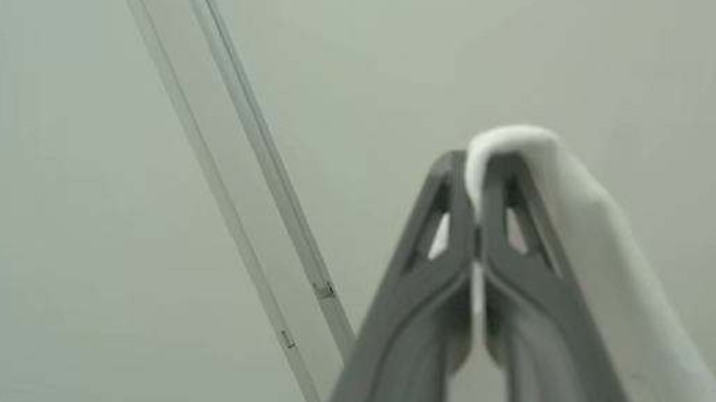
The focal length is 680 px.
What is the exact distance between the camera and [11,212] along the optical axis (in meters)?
1.080

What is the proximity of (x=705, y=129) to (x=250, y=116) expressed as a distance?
2.533ft

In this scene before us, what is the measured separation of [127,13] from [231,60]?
7.85 inches

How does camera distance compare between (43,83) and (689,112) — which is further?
(43,83)

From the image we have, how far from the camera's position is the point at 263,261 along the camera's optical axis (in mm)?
1321

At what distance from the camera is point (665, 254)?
0.797m

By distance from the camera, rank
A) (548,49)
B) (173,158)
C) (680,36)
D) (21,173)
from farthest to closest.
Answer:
(173,158) → (21,173) → (548,49) → (680,36)

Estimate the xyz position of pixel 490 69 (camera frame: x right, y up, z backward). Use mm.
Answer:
(170, 168, -848)

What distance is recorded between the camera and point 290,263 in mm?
1288

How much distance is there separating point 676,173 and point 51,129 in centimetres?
92.5

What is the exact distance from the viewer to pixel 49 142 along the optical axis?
1118mm

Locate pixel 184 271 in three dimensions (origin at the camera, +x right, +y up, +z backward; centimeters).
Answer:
(-28.6, -11.5, -121.7)

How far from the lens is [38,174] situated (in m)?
1.103

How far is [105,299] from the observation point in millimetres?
1141

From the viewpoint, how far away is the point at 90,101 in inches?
45.50

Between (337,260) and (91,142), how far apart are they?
1.497 ft

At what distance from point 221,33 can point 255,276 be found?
1.439 ft

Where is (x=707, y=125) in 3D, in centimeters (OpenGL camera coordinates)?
(38.1, 8.0, -69.2)

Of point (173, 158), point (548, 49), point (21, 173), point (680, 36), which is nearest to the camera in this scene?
point (680, 36)

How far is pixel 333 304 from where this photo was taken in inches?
51.50

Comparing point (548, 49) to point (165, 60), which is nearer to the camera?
point (548, 49)

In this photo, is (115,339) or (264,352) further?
(264,352)

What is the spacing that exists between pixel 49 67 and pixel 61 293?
1.156 ft
